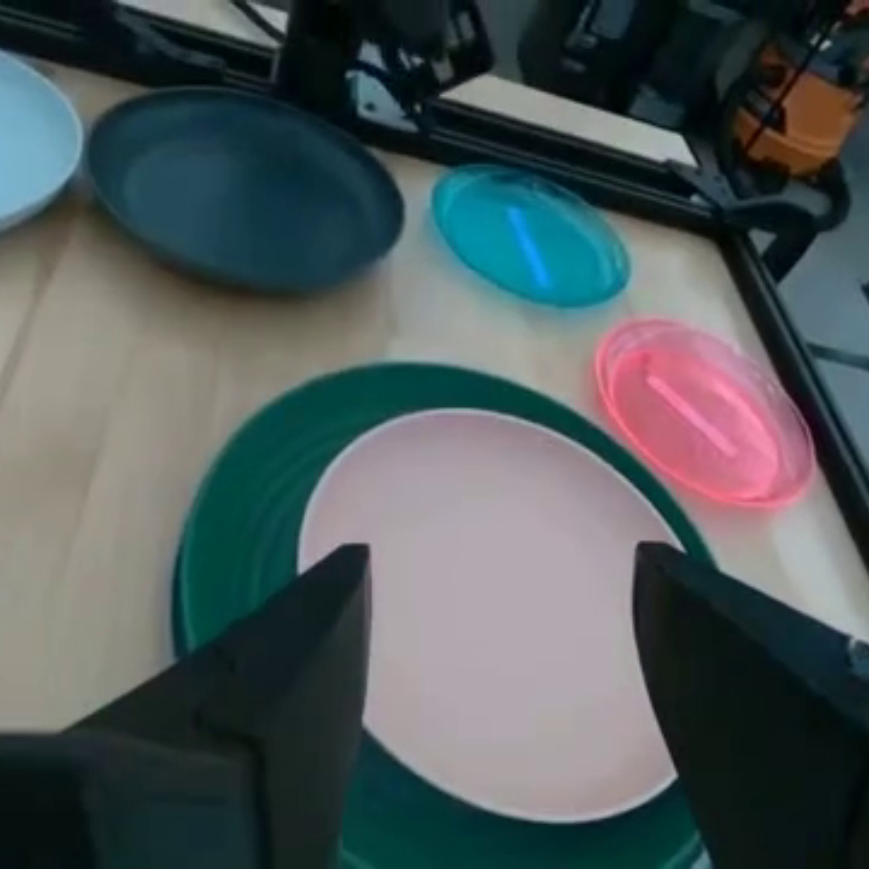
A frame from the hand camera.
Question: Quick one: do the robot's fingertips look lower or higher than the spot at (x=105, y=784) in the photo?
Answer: higher

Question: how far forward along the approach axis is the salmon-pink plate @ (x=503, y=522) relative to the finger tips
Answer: about 25.0 centimetres

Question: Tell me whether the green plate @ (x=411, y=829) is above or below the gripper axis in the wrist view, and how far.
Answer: down by 16.5 centimetres

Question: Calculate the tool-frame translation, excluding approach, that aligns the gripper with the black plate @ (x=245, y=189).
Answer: left by 12.6 centimetres and up by 3.2 centimetres

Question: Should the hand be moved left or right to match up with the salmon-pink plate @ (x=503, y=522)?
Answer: right

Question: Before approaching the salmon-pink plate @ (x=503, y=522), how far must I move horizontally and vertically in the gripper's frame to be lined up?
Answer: right by 2.7 centimetres and down by 11.6 centimetres

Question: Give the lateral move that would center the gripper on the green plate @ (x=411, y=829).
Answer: left by 1.6 centimetres

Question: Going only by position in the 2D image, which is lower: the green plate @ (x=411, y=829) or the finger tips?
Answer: the green plate @ (x=411, y=829)

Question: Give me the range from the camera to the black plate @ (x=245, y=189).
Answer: about 49.7 centimetres

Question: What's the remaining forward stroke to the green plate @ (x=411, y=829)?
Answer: about 11.0 centimetres

